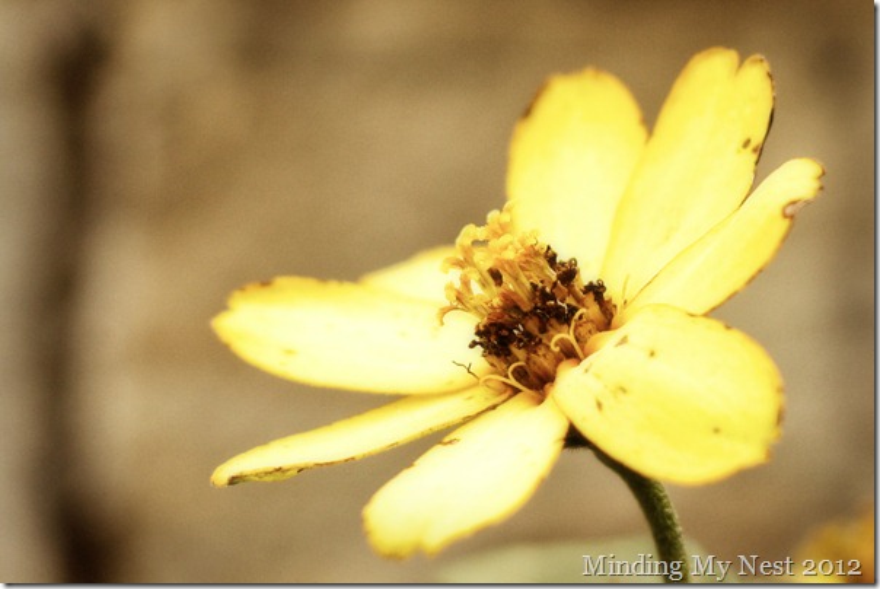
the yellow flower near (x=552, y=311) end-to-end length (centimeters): 4.9
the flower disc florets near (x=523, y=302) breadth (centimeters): 1.0
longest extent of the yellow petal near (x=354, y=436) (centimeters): 2.1
